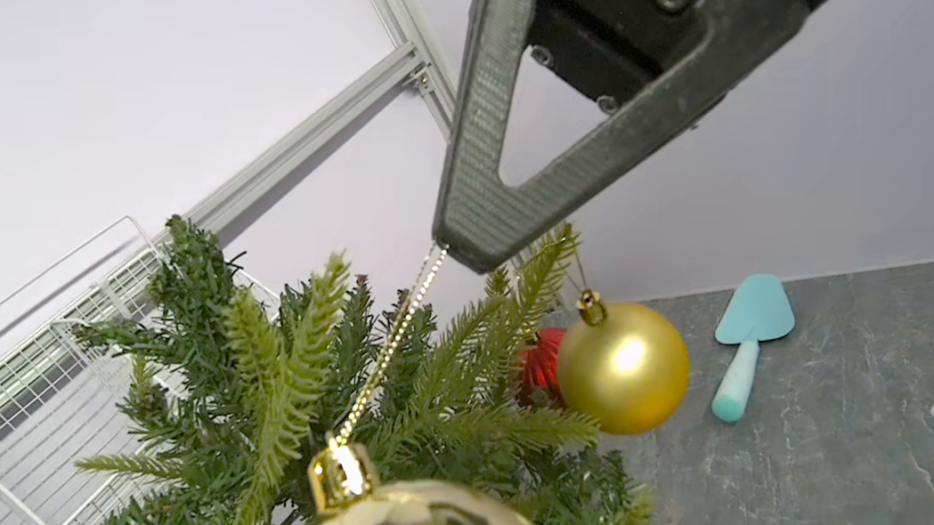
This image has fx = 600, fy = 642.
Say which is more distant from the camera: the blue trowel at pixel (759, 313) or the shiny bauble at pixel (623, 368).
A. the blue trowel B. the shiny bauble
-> A.
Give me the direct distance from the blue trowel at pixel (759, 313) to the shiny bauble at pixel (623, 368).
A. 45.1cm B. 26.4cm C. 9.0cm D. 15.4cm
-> A.
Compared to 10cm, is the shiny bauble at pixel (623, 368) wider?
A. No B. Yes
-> A.
